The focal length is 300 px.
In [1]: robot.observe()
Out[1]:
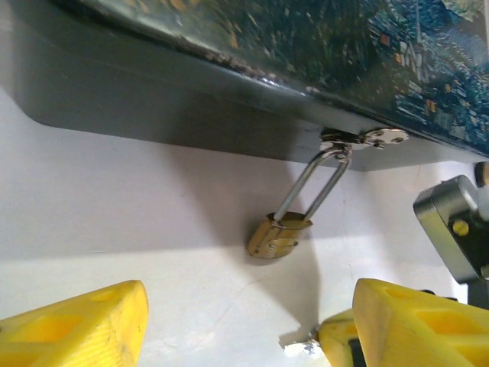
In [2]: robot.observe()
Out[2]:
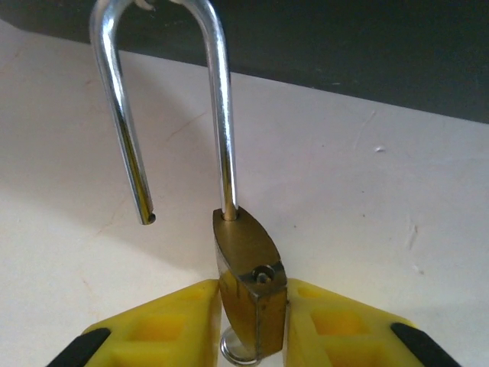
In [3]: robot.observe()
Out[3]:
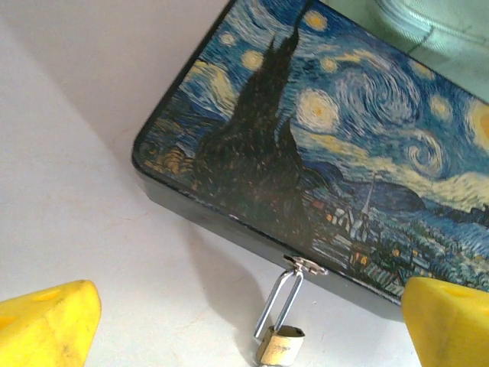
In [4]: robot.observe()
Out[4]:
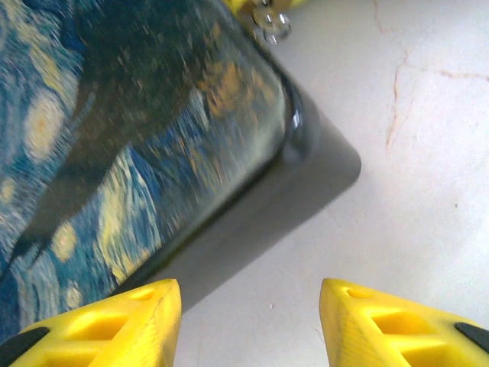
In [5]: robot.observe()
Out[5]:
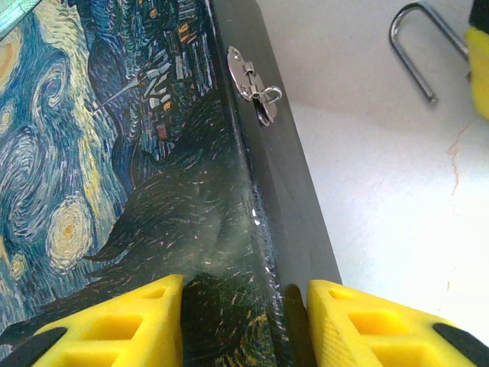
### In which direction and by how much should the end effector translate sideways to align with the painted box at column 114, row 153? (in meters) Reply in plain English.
To line the gripper up with the painted box at column 114, row 153, it needs to move 0.058 metres to the left.

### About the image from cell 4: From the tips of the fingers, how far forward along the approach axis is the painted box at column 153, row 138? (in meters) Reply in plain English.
The along-axis distance from the fingertips to the painted box at column 153, row 138 works out to 0.021 metres.

